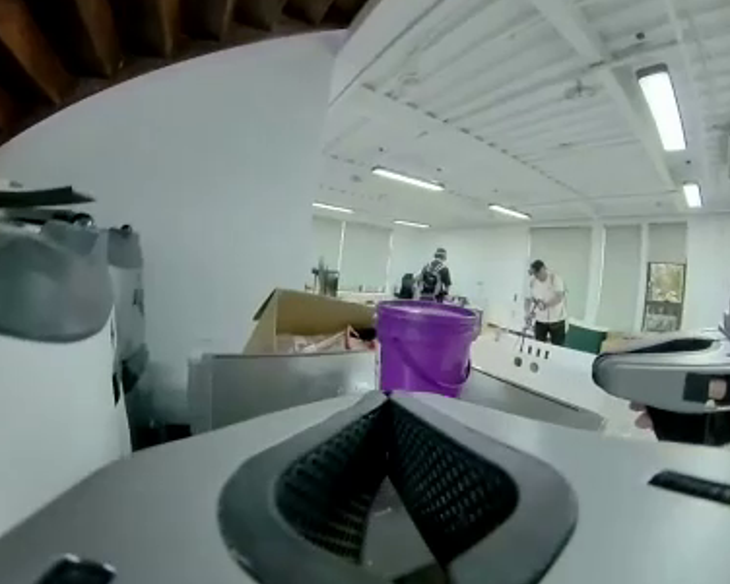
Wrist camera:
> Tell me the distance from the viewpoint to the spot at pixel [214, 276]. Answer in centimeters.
142.6 cm.
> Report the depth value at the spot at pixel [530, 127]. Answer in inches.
93.8 in.
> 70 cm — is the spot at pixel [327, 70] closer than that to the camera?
No.
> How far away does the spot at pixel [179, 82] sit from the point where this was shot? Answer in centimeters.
107.5 cm.
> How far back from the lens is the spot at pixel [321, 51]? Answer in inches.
56.0 in.
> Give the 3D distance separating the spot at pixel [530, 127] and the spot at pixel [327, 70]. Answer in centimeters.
215.2 cm.
